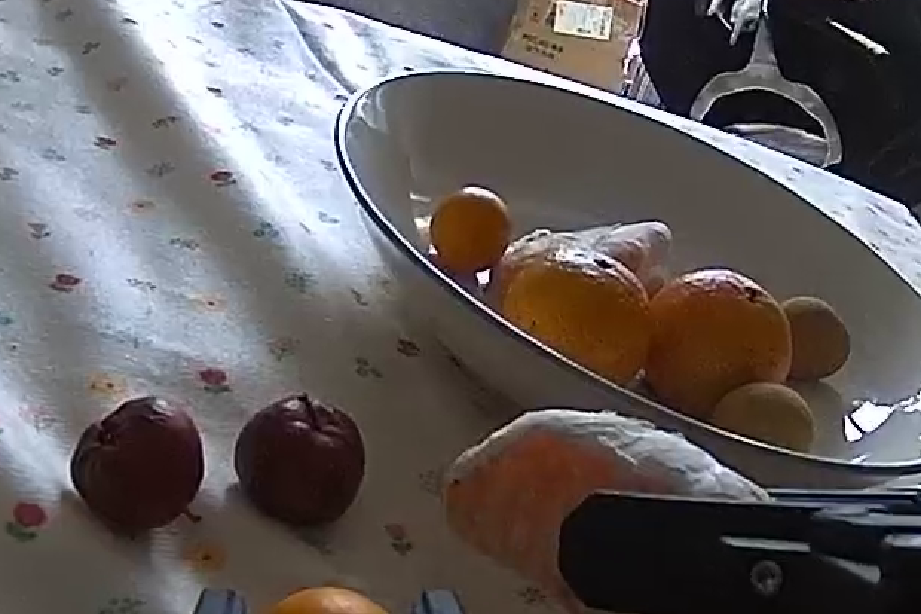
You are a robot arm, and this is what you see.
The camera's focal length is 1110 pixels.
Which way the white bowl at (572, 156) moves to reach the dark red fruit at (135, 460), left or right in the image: left.
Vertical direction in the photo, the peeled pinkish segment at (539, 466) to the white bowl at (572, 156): up.
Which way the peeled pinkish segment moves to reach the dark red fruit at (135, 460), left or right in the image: left.
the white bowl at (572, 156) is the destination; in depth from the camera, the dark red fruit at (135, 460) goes farther
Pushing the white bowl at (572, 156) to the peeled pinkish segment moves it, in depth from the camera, closer
